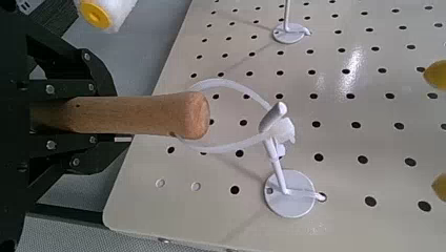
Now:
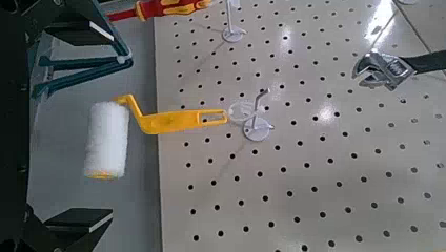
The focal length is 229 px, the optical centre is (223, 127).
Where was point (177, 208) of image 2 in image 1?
[170, 91]
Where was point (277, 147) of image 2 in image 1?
[309, 51]
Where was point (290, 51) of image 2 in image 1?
out of view
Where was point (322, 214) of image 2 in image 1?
[355, 125]
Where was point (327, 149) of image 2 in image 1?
[380, 59]
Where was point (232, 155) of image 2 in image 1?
[252, 54]
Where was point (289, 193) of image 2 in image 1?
[313, 96]
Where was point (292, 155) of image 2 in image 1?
[328, 60]
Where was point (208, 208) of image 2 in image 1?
[205, 96]
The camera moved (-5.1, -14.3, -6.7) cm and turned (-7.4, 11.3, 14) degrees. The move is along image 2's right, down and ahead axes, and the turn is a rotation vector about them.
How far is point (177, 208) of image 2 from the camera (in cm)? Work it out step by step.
Match in image 1: (170, 91)
Lens distortion: small
Without the rotation = (170, 91) rotated by (7.4, -11.3, -14) degrees = (106, 78)
Parallax in y = 78 - 208 = -130 px
Pixels from centre = 78 - 127 = -49 px
Depth = (focal length * move down - pixels from centre * move ahead) / parallax = (229 * (-14.3) - (-49) * (-6.7)) / (-130) = (-3274.7 - 328.3) / (-130) = -3603 / (-130) = 27.7 cm
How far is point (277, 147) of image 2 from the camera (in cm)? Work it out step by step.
Match in image 1: (309, 51)
Lens distortion: small
Without the rotation = (309, 51) rotated by (7.4, -11.3, -14) degrees = (240, 7)
Parallax in y = 7 - 147 = -140 px
Pixels from centre = 7 - 127 = -120 px
Depth = (focal length * move down - pixels from centre * move ahead) / parallax = (229 * (-14.3) - (-120) * (-6.7)) / (-140) = (-3274.7 - 804) / (-140) = -4078.7 / (-140) = 29.1 cm
